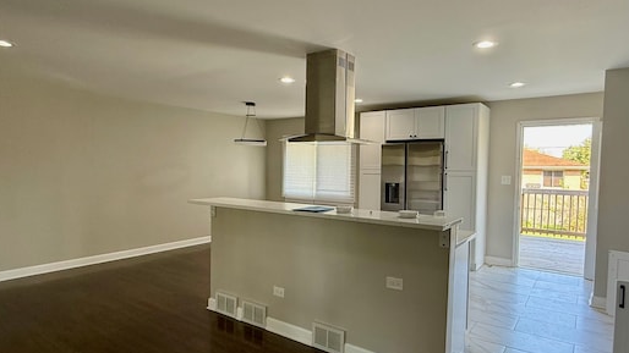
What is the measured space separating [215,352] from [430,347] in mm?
1647

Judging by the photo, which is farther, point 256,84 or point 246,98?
point 246,98

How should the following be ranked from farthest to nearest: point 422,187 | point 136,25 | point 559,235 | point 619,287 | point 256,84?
1. point 559,235
2. point 422,187
3. point 256,84
4. point 136,25
5. point 619,287

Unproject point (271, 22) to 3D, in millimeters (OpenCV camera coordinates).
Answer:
(-301, -1077, 2656)

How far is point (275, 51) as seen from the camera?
10.8 feet

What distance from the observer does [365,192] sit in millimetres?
6079

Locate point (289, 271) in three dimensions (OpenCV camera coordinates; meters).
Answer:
(-0.22, 0.84, 3.26)

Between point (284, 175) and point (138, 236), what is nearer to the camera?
point (138, 236)

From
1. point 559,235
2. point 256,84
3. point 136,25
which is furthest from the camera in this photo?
point 559,235

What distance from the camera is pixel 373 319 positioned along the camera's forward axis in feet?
9.04

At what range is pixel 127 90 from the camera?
5.23 metres

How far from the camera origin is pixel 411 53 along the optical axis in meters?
3.26

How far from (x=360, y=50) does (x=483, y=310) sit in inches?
112

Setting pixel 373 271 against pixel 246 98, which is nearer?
pixel 373 271

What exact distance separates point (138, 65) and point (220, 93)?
1.47 metres

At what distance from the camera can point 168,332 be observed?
3253mm

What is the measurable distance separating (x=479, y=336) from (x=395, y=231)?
1393mm

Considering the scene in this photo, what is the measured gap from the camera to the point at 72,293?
4192mm

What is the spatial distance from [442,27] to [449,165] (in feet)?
9.72

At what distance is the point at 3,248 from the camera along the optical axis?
467cm

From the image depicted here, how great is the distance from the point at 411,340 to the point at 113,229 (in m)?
4.91

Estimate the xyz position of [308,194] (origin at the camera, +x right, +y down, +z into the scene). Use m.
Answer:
(-0.10, 0.38, 7.58)

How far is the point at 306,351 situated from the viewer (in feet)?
9.70
